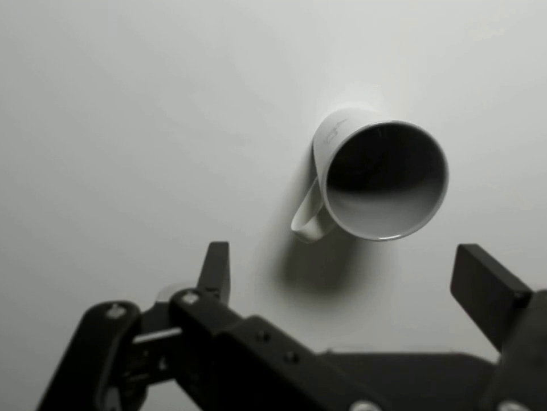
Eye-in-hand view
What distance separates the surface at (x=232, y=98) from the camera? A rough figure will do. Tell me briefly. Estimated at 38 cm.
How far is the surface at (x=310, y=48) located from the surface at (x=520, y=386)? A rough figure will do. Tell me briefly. Around 34 cm, point to point.
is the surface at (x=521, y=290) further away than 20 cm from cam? no
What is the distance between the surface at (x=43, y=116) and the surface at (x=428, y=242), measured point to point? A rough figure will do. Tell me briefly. About 40 cm apart.
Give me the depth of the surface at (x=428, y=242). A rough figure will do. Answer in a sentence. It's 44 cm away.
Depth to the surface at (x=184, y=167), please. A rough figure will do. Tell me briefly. Roughly 40 cm from the viewpoint.
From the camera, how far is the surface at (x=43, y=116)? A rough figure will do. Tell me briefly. Maybe 38 cm.
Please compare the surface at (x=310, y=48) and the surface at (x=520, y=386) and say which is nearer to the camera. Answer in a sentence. It looks like the surface at (x=520, y=386) is nearer.
